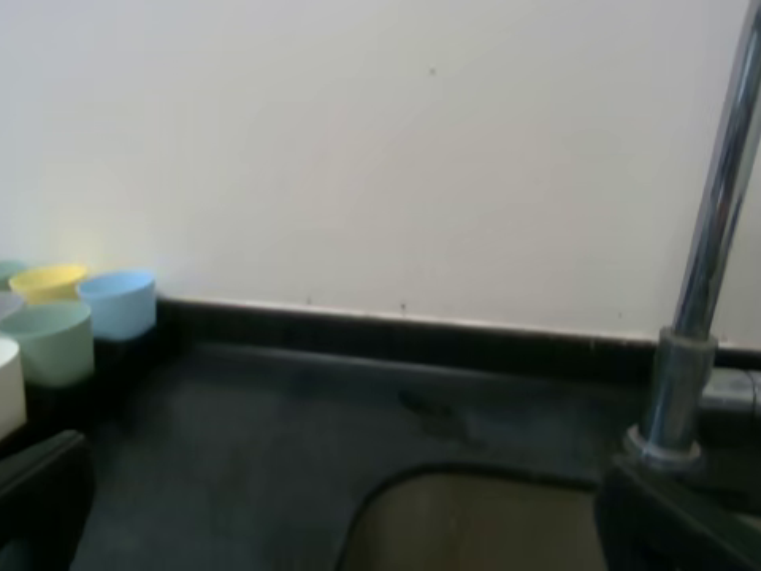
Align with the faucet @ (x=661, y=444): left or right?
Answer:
right
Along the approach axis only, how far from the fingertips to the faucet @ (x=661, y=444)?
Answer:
22.7 cm
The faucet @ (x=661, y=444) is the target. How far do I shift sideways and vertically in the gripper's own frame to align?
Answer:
right: 23.8 cm, down: 21.5 cm
